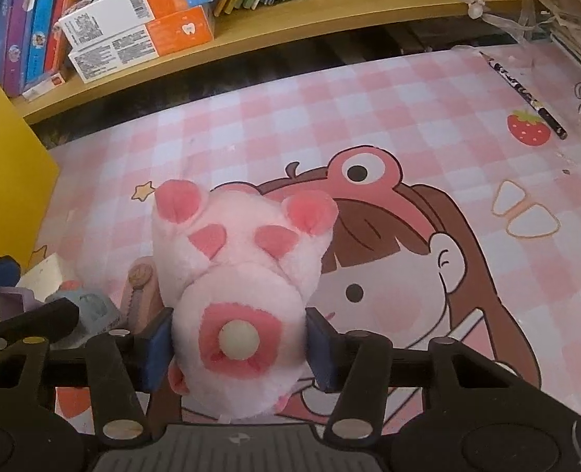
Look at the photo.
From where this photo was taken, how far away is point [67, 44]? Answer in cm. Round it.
Around 34 centimetres

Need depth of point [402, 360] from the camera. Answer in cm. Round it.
Around 9 centimetres

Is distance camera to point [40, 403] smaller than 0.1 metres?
Yes

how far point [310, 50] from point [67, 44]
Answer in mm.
Around 315 millimetres

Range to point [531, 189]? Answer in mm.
Around 223 millimetres

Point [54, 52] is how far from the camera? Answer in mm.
Around 352 millimetres

